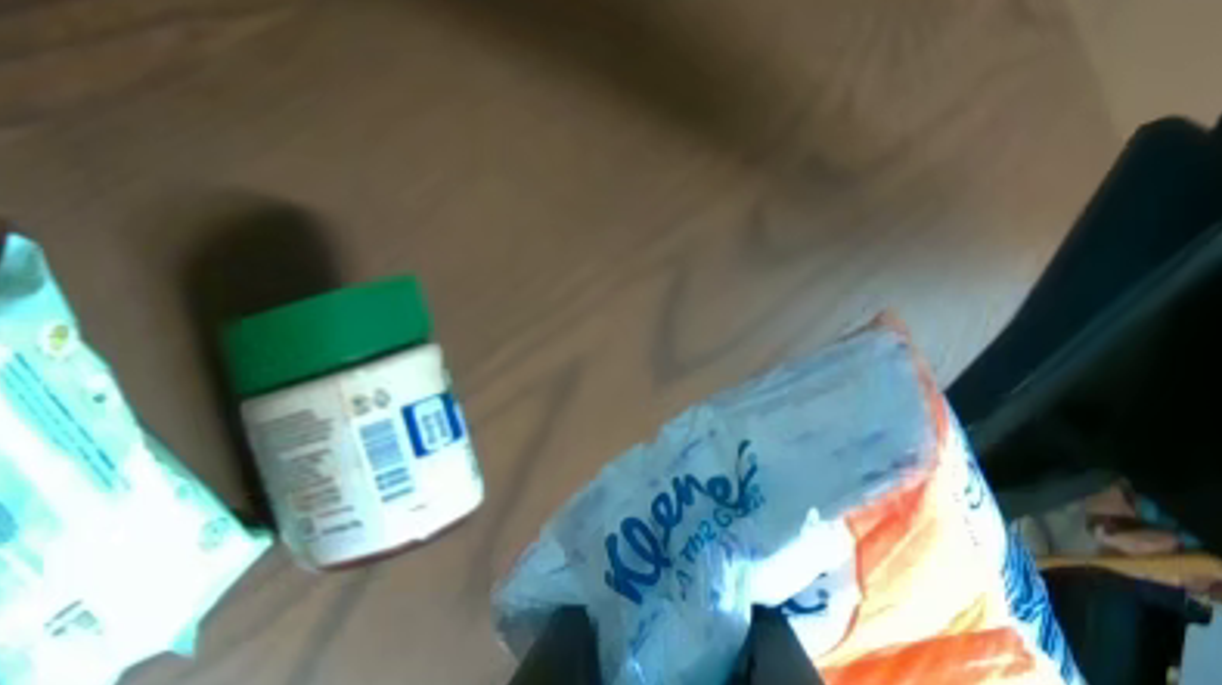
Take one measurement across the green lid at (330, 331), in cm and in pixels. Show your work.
Physical span ~ 6.5 cm
Edges: (223, 364), (423, 304)
Span in pixels = sqrt((423 - 223)**2 + (364 - 304)**2) = 209 px
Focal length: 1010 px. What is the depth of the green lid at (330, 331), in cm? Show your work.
Distance = focal length * physical span / span in pixels = 1010 * 6.5 / 209 = 31.4 cm
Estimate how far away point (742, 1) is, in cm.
56.1
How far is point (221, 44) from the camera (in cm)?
36.1
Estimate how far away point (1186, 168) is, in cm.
14.5
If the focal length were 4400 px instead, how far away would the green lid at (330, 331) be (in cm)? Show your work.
Distance = focal length * physical span / span in pixels = 4400 * 6.5 / 209 = 136.8 cm
